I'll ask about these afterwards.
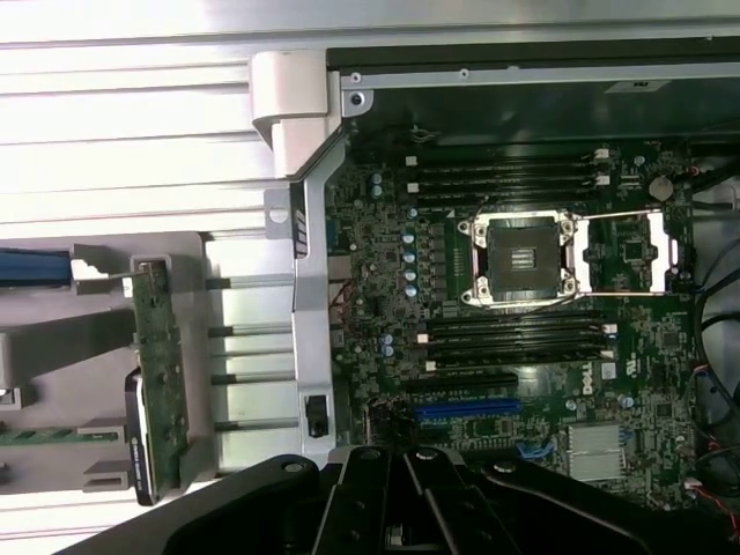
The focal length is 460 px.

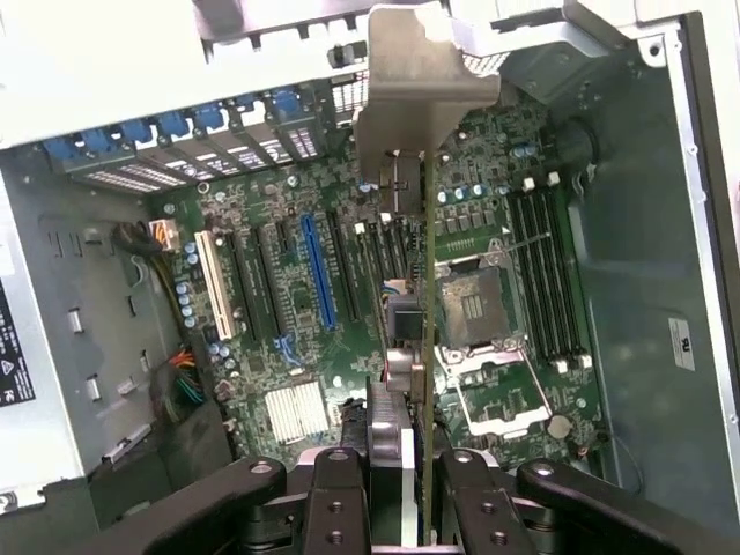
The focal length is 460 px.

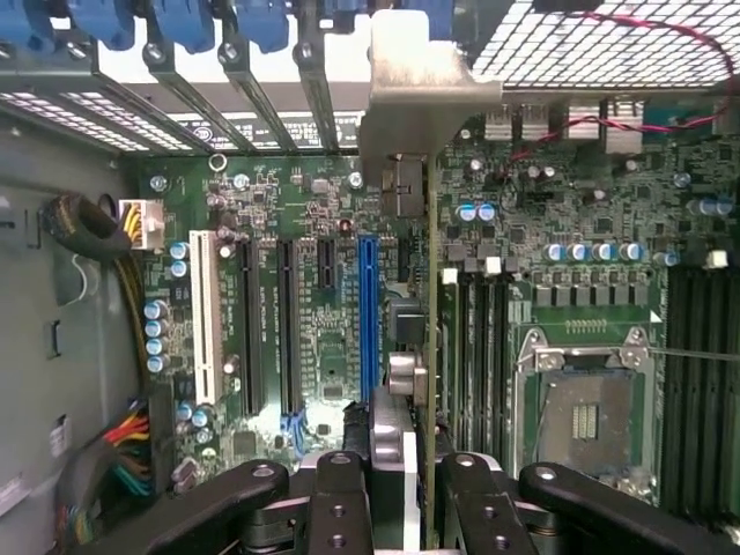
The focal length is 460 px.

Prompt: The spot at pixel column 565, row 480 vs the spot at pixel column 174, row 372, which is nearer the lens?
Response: spot at pixel column 565, row 480

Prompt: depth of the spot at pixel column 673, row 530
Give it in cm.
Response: 8.0

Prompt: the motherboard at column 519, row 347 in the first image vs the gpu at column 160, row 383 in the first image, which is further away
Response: motherboard

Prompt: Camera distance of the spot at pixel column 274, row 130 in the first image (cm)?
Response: 21.2

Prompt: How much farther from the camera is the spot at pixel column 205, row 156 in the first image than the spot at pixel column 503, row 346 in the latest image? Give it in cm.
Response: 13.2

